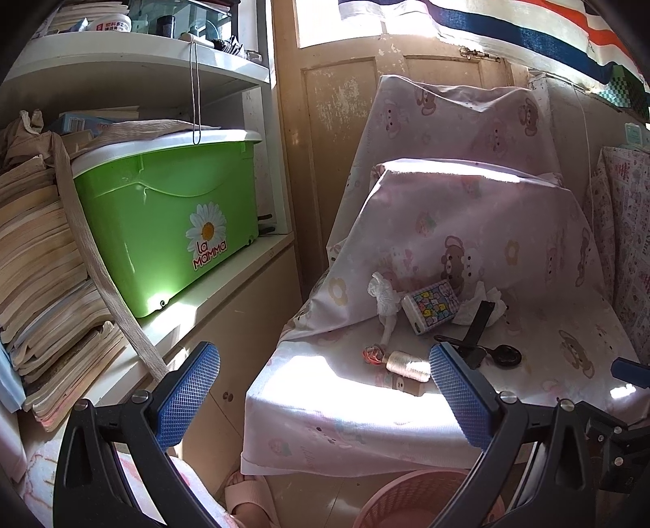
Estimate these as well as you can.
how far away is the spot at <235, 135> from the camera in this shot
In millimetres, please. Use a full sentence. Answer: Looking through the camera, the spot at <235, 135> is about 438 millimetres away.
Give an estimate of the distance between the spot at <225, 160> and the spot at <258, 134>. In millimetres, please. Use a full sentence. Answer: As the crow flies, the spot at <225, 160> to the spot at <258, 134> is 145 millimetres.
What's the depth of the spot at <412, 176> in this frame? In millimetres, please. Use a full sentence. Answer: The camera sees the spot at <412, 176> at a depth of 297 millimetres.
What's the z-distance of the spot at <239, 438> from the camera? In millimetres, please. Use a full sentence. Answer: The spot at <239, 438> has a depth from the camera of 476 millimetres.
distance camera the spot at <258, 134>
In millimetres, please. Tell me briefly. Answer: The scene depth at the spot at <258, 134> is 529 millimetres.
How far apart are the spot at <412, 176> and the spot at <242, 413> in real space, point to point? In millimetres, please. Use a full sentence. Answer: Between the spot at <412, 176> and the spot at <242, 413>, the distance is 582 millimetres.
